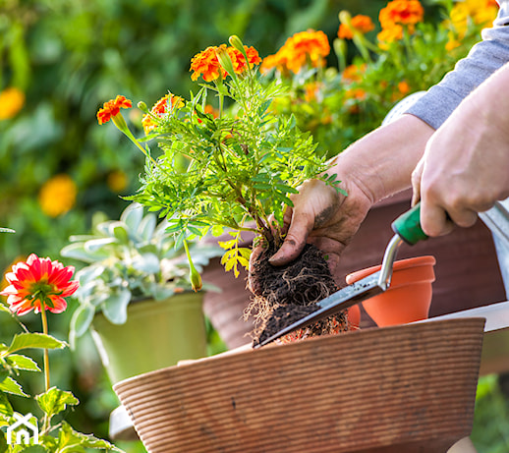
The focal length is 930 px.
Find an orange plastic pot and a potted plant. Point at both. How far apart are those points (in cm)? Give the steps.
Orange plastic pot: pixel (401, 292), depth ≈ 97.6 cm
Potted plant: pixel (233, 171), depth ≈ 90.9 cm
Offset across the image ≈ 21.5 cm
Depth offset = 97.6 - 90.9 = 6.7 cm
Straight-line distance = √(offset across the image² + depth offset²) = √(21.5² + 6.7²) = 22.5 cm
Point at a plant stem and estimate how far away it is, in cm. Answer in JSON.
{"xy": [45, 360], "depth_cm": 95.0}
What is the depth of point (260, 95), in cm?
92.4
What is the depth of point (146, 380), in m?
0.784
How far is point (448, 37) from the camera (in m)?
1.454
